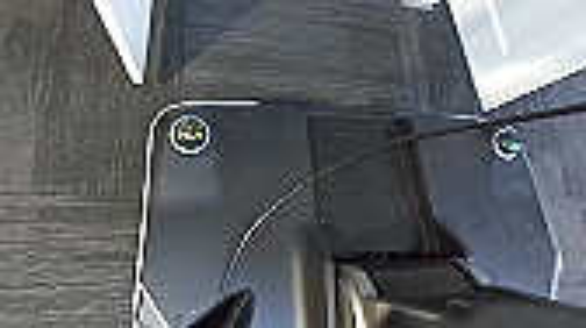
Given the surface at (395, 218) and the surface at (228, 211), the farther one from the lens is the surface at (395, 218).
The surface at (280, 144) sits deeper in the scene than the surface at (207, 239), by 7.0cm.
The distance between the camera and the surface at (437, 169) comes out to 52.6cm.
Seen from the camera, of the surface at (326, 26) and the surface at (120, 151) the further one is the surface at (326, 26).
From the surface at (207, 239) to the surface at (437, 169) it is 38.6cm.
